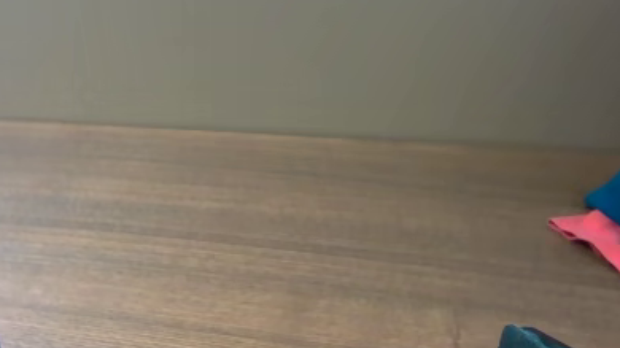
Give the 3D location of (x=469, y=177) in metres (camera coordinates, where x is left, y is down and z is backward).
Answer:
(-0.163, 0.003, -0.549)

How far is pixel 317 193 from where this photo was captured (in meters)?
0.51

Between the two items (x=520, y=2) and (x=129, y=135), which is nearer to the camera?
(x=520, y=2)

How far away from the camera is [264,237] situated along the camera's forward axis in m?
0.44

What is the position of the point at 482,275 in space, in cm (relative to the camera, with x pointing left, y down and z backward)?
(-13.1, 7.8, -41.0)

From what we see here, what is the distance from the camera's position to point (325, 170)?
0.55 m

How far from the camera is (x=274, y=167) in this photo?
21.76 inches

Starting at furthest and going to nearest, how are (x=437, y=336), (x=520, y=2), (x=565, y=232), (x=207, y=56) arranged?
(x=207, y=56)
(x=520, y=2)
(x=565, y=232)
(x=437, y=336)

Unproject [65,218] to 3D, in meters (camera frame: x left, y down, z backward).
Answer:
(0.223, 0.041, -0.452)

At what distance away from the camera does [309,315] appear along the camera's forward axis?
1.190ft

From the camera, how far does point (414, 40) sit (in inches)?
21.98

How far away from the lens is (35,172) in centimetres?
52.5

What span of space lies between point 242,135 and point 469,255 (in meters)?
0.30

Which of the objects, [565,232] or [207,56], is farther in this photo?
[207,56]

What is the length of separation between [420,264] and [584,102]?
0.30m

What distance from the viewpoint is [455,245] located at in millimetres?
444

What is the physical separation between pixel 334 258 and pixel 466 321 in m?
0.11

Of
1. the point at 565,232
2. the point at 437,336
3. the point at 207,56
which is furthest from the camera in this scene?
the point at 207,56

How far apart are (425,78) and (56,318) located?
0.43 meters

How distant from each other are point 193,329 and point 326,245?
13.7 centimetres

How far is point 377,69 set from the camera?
0.58 metres

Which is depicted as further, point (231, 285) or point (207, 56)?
point (207, 56)

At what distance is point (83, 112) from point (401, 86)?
0.39m
